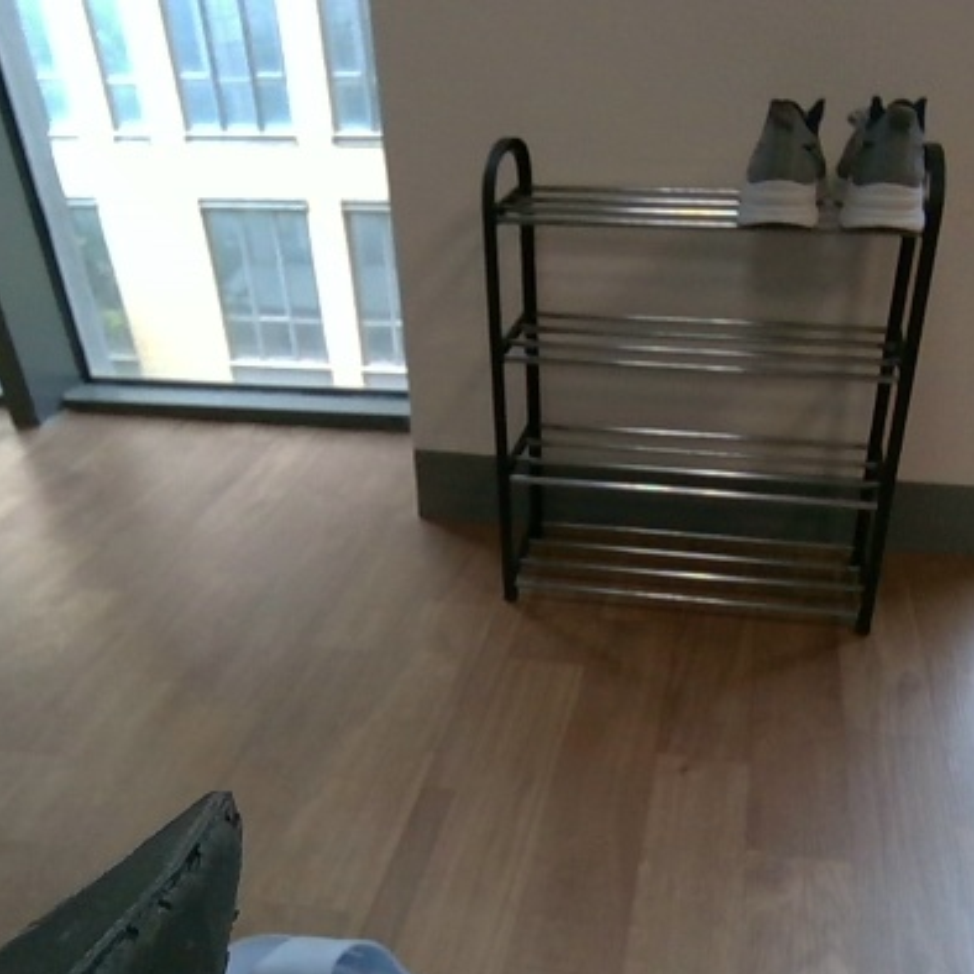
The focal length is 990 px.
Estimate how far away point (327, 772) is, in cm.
96.5
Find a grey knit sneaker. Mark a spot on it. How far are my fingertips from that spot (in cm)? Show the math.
Where the fingertips would meet: pixel (646, 826), depth: about 10.0 cm
Grey knit sneaker: pixel (784, 179), depth: about 103.3 cm
Forward = object depth - fingertip depth = 103.3 - 10.0 = 93.3 cm
Right of the fingertips: about 22.0 cm
Down from the fingertips: about -47.1 cm
Distance = sqrt(forward^2 + right^2 + down^2) = sqrt(93.3^2 + 22.0^2 + (-47.1)^2) = 106.8 cm
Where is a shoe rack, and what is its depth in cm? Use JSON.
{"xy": [730, 569], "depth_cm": 131.0}
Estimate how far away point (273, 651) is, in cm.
113.5
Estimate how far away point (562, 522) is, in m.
1.42
